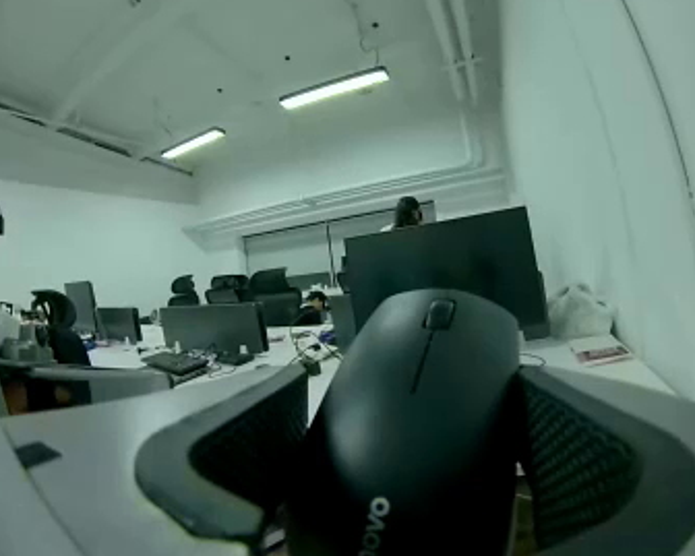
**Out of the surface at (571,112) and the surface at (447,464), which is closer in?**
The surface at (447,464)

**Say the depth of the mouse at (410,490). Don't guess: give 'none' if it isn't shown.**
About 0.08 m

**Tell me the distance from the camera to the surface at (367,304).**
About 1.06 m

